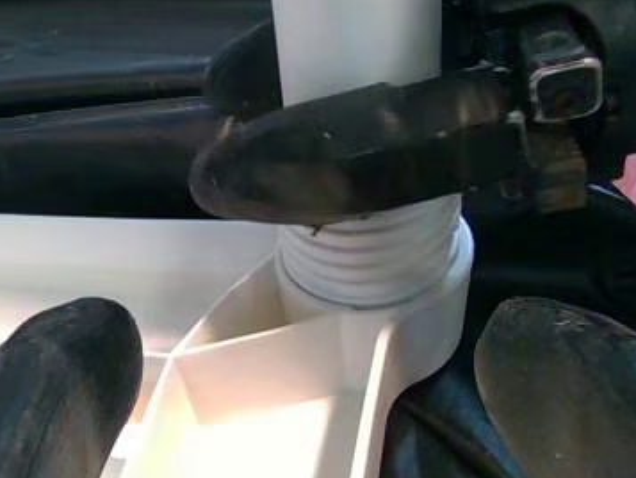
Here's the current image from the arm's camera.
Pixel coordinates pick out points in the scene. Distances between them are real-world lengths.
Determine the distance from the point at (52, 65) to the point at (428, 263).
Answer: Approximately 24.8 cm.
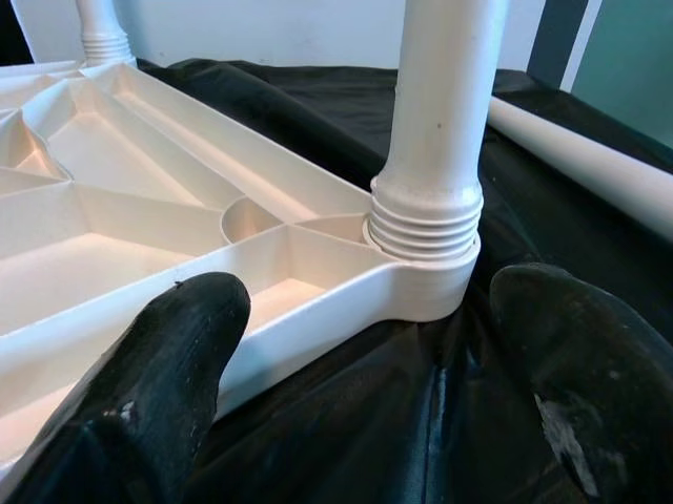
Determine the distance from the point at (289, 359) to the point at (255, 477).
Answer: Approximately 3.9 cm.
